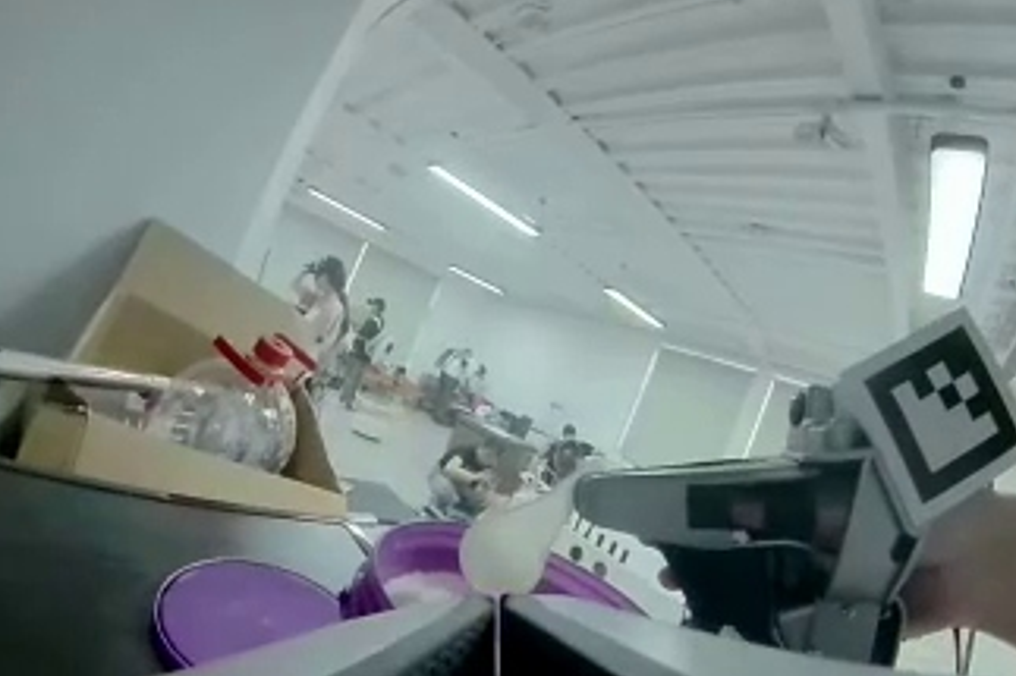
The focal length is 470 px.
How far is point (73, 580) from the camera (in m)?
0.266
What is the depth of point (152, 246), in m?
1.025
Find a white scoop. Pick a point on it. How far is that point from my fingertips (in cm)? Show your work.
Where the fingertips would meet: at (524, 588), depth ~ 11.0 cm
White scoop: at (498, 548), depth ~ 25.0 cm
Ahead = object depth - fingertip depth = 25.0 - 11.0 = 14.0 cm
Right of the fingertips ~ -0.4 cm
Down from the fingertips ~ 4.5 cm
Distance = sqrt(ahead**2 + right**2 + down**2) = sqrt(14.0**2 + (-0.4)**2 + 4.5**2) = 14.7 cm
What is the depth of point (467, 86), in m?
2.631
